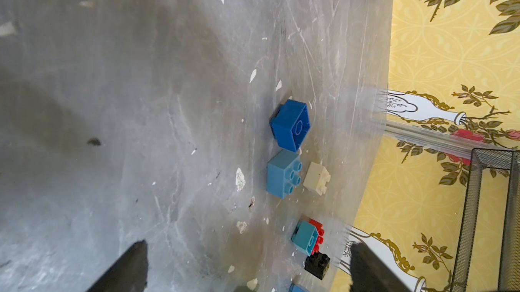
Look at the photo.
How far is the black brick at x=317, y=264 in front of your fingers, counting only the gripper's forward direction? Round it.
About 8 inches.

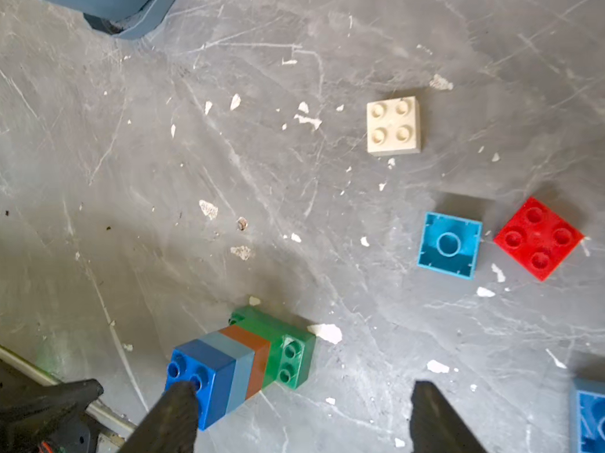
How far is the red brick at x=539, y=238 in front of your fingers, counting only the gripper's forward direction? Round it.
About 5 inches.

